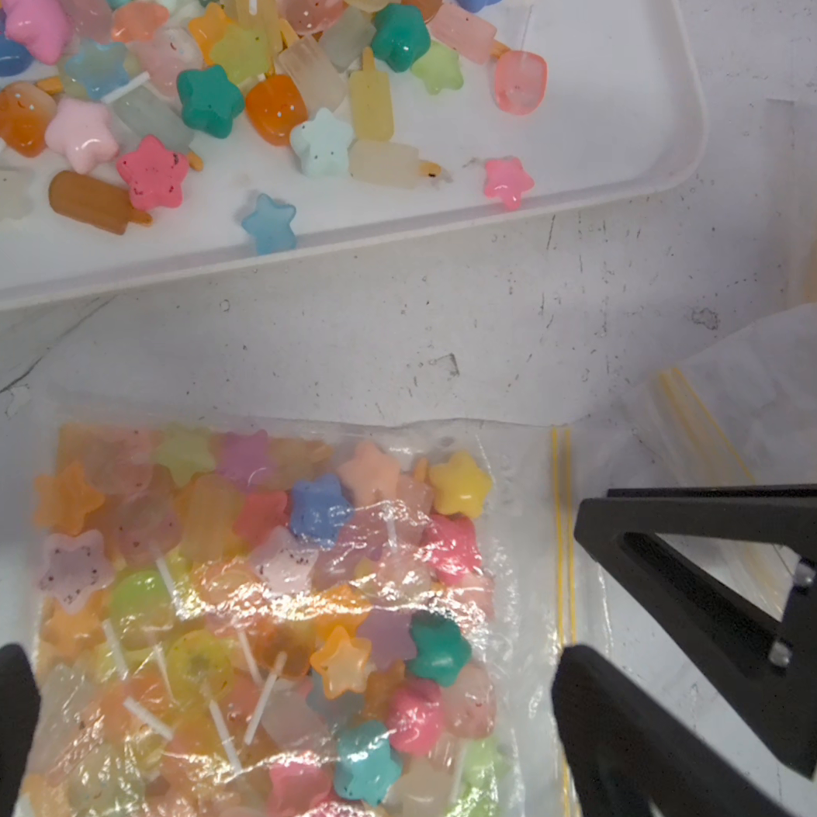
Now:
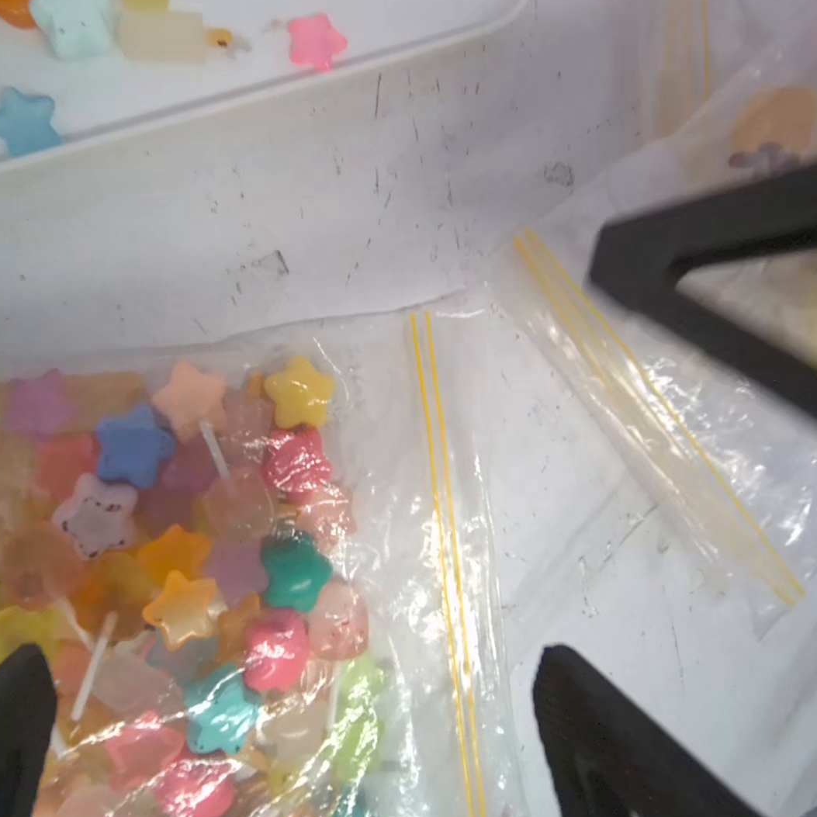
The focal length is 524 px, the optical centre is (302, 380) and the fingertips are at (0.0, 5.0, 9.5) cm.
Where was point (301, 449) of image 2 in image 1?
[455, 536]
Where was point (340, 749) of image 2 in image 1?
out of view
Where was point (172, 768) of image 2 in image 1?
[323, 808]
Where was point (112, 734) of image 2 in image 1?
[279, 764]
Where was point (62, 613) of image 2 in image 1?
[240, 645]
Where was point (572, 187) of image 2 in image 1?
[718, 332]
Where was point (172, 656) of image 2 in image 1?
[329, 704]
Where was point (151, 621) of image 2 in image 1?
[317, 668]
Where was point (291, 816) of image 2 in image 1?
out of view
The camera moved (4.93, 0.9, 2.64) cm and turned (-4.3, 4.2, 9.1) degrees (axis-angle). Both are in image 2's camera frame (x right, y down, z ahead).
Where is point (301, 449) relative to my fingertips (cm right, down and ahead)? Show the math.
Match in image 1: (455, 536)
Lens distortion: small
Without the rotation = (455, 536) rotated by (4.3, -4.2, -9.1) degrees = (431, 470)
Parallax in x = 431 - 301 = 130 px
Pixels from centre = 431 - 302 = 129 px
Depth = (focal length * move right - pixels from centre * move ahead) / parallax = (524 * 4.93 - 129 * 2.64) / 130 = (2583.32 - 340.56) / 130 = 2242.76 / 130 = 17.3 cm
Right of the camera ≈ 0.0 cm
Down from the camera ≈ 2.1 cm
From the fingertips = (right, down, depth) - fingertips = (0.0, 2.1, 17.3) - (0.0, 5.0, 9.5) = (0.0, -2.9, 7.8) cm
Between the fingers? no
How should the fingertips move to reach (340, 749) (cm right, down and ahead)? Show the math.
Match in image 1: out of view, so can't triangulate
Depth by eye ≈ 17.2 cm
Right of the camera ≈ 1.3 cm
Down from the camera ≈ 11.4 cm
From the fingertips = (right, down, depth) - fingertips = (1.3, 11.4, 17.2) - (0.0, 5.0, 9.5) = (1.3, 6.4, 7.7) cm
Between the fingers? no
